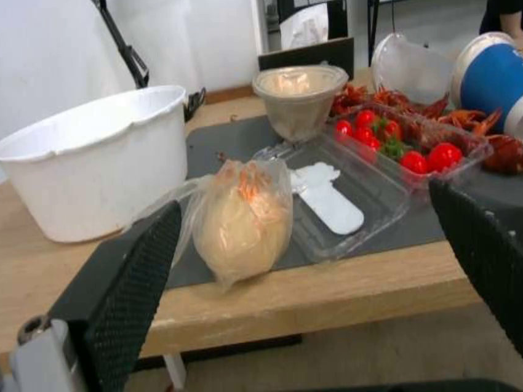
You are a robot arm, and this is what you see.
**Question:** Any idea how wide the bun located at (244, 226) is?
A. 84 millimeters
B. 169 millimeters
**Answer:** A

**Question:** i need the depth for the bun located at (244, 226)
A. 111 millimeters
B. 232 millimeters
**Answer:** B

